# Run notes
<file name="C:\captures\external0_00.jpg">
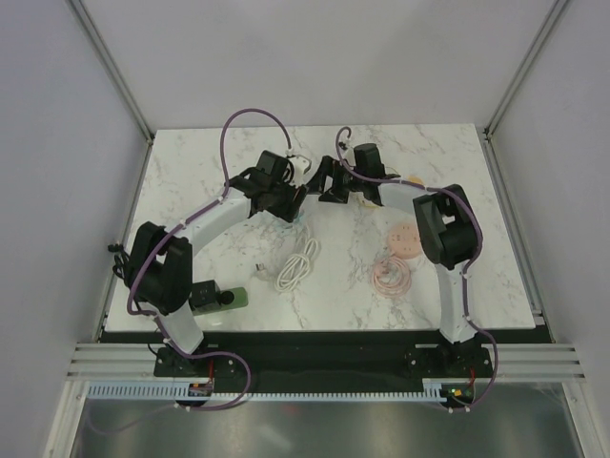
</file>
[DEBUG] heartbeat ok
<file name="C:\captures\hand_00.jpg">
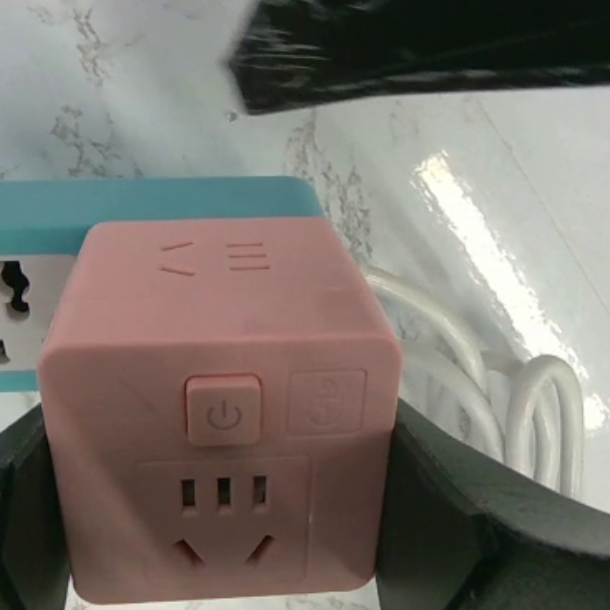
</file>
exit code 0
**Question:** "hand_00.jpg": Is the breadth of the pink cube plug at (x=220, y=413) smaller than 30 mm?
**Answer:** No.

